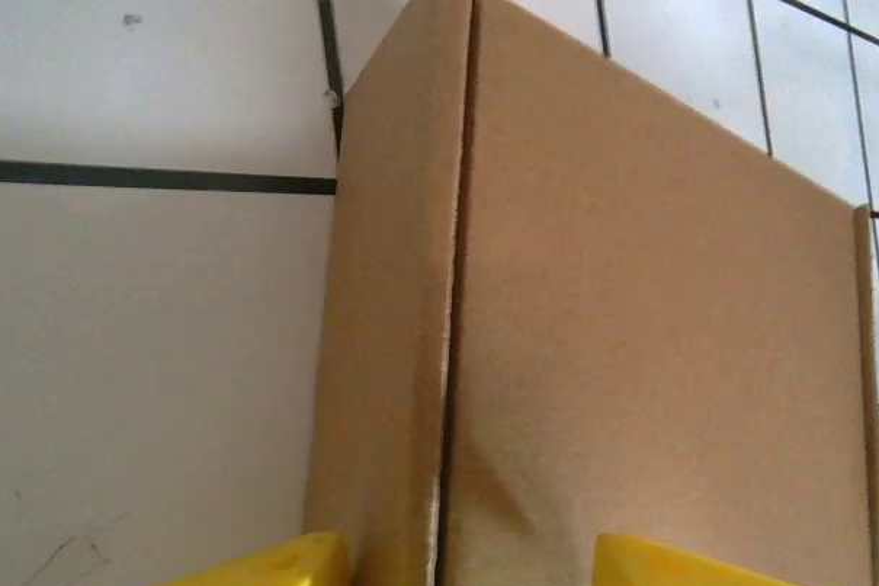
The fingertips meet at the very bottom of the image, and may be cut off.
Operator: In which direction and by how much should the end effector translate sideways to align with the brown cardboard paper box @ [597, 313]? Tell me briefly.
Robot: I'd say 2.4 centimetres to the right.
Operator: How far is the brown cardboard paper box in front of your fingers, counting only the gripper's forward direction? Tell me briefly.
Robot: 3.0 centimetres more.
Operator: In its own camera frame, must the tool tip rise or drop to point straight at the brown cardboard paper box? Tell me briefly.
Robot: Camera frame says up.
